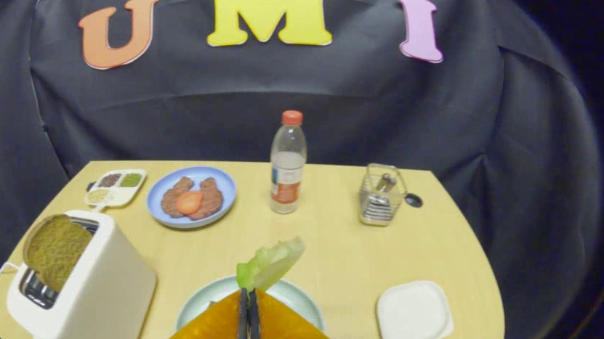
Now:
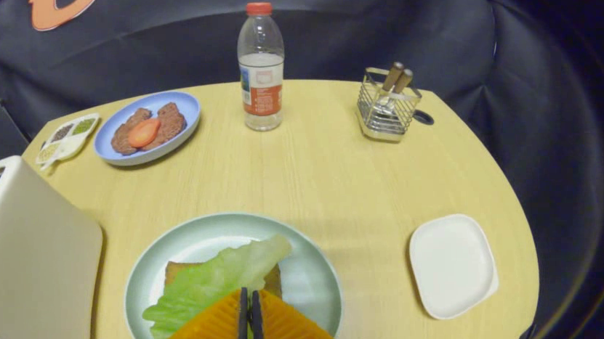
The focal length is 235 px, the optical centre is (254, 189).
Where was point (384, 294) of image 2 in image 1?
[355, 335]
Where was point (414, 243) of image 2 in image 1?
[383, 300]
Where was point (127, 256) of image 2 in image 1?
[174, 296]
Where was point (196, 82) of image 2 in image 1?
[232, 157]
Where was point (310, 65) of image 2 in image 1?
[328, 147]
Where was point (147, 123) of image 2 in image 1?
[192, 193]
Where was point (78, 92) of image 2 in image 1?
[123, 141]
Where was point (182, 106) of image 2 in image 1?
[220, 183]
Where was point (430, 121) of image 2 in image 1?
[419, 203]
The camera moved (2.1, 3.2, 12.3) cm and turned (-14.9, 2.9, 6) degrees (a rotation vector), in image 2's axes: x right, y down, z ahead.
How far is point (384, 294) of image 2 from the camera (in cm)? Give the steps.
Same point in image 1: (355, 335)
Lens distortion: too large to triangulate
Estimated depth: about 19.0 cm
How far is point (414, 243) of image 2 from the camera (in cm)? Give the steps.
Same point in image 1: (383, 300)
Lens distortion: too large to triangulate
Estimated depth: about 21.5 cm
